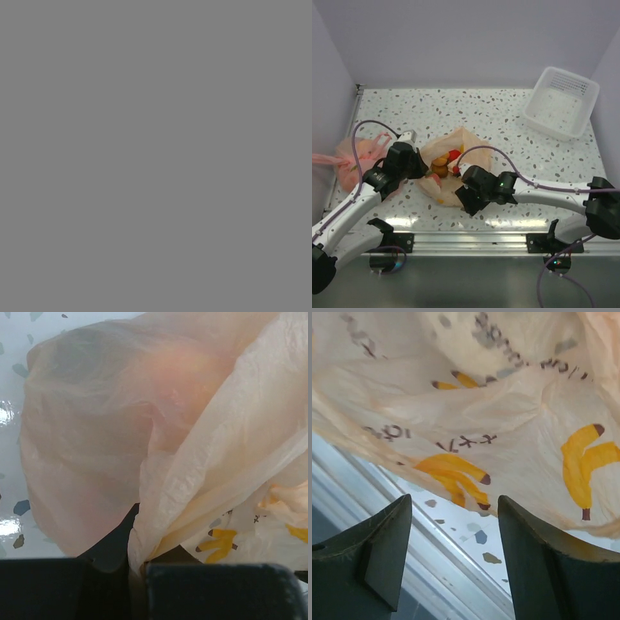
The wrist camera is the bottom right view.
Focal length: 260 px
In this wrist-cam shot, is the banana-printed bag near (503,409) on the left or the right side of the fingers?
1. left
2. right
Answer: 2
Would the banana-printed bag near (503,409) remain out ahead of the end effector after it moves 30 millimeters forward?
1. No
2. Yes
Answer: 2
